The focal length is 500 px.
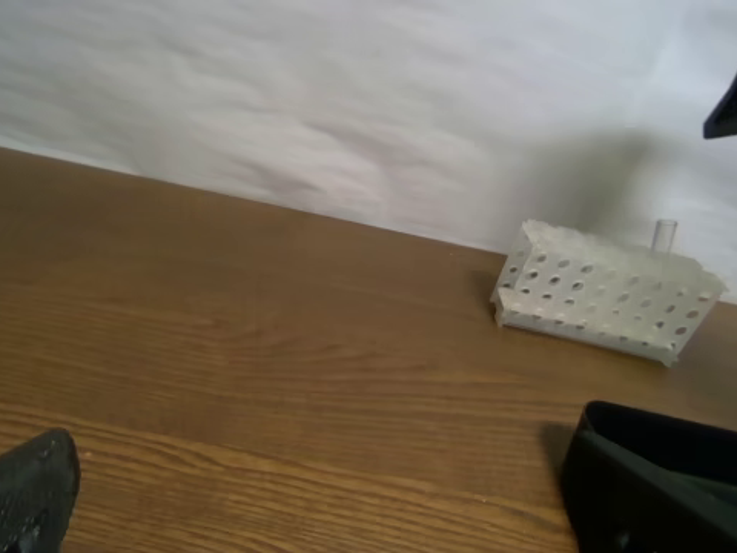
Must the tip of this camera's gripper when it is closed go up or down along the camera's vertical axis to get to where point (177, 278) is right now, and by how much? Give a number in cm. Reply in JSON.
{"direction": "up", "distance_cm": 3.4}

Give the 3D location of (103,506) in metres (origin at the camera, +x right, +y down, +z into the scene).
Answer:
(-0.139, 0.121, 0.246)

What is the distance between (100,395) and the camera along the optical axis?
305 millimetres

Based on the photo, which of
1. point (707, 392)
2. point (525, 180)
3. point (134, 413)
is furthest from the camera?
point (525, 180)

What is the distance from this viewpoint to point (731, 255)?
67.0 centimetres

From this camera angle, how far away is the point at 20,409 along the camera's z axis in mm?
280

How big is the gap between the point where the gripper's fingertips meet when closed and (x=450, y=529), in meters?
0.23

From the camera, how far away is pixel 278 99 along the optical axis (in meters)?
0.57

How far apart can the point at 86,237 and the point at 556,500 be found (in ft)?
1.49

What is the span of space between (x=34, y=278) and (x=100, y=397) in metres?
0.15

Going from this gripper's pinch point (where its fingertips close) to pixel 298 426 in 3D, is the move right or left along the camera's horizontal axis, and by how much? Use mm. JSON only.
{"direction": "left", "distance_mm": 37}

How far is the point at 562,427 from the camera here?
398mm

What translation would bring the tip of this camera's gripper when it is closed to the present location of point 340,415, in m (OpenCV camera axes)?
(-0.010, 0.061, 0.251)

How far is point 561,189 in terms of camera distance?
0.63m

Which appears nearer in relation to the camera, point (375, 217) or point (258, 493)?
point (258, 493)

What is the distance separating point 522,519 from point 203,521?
0.624 feet

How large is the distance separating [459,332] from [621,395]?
145 millimetres

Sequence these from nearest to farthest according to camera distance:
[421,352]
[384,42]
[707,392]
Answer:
[421,352] < [707,392] < [384,42]

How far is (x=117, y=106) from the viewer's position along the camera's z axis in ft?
1.86

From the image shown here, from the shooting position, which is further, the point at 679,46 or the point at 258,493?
the point at 679,46

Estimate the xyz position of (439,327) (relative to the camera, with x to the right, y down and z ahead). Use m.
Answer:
(0.066, 0.048, 0.478)

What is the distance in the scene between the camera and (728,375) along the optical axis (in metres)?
0.53

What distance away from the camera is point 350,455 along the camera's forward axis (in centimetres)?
32.0

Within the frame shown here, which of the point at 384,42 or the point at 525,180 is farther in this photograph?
the point at 525,180

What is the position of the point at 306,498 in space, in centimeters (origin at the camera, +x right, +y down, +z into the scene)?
(-3.6, 12.8, 28.4)

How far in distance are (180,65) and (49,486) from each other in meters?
0.56

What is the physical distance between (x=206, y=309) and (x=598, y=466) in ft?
1.21
